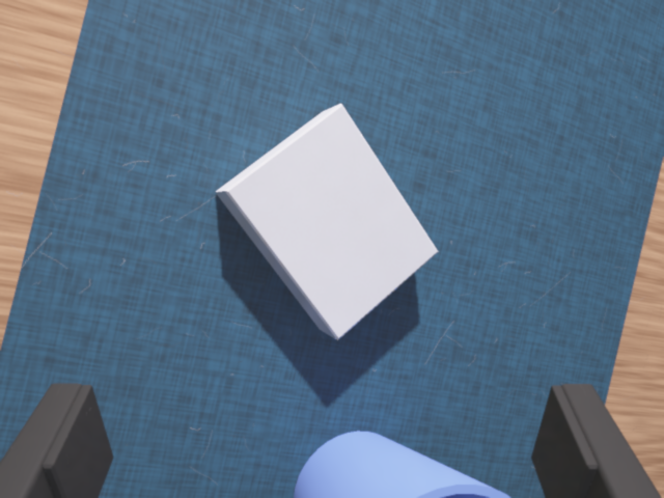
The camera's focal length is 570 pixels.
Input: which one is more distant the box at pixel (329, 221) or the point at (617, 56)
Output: The point at (617, 56) is the more distant one.
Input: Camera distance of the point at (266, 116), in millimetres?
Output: It's about 224 mm away.
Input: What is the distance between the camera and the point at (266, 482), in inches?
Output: The depth is 9.2 in.
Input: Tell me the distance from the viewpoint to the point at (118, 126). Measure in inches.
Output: 8.1 in, roughly.
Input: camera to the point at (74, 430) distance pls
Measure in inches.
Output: It's about 4.4 in away.
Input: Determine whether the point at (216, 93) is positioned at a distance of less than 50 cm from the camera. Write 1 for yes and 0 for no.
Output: 1
